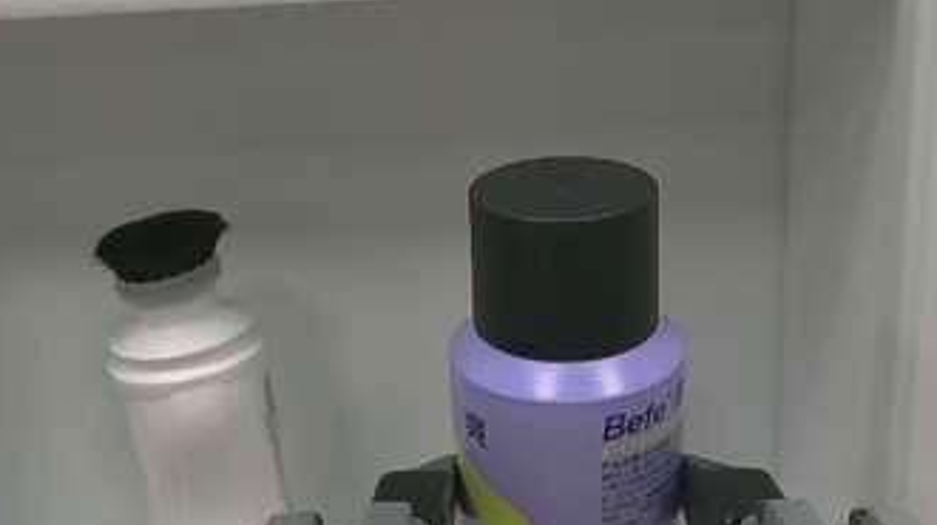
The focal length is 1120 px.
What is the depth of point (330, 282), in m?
0.346
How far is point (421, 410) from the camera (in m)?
0.360
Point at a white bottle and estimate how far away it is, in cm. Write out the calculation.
Pixel: (185, 398)
Opposite edges: (125, 432), (270, 392)
Apparent size = sqrt((270 - 125)^2 + (432 - 392)^2) = 150 px
Actual size ≈ 3.8 cm
Depth = focal length * actual size / apparent size = 1120 * 3.8 / 150 = 28.4 cm
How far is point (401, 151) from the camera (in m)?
0.334
